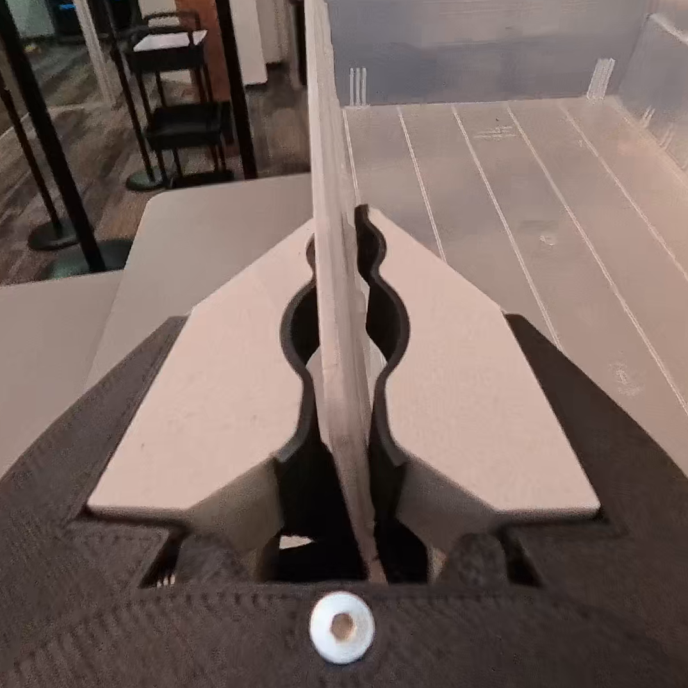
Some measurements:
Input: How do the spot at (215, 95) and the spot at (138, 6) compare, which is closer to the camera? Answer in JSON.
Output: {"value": "spot at (215, 95)"}
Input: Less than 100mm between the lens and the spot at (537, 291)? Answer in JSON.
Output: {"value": false}
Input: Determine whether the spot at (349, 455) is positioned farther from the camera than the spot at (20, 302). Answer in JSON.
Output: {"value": false}
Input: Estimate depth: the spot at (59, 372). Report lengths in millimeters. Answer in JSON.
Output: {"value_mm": 452}
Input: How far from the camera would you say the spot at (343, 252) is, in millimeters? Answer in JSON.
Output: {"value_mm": 122}
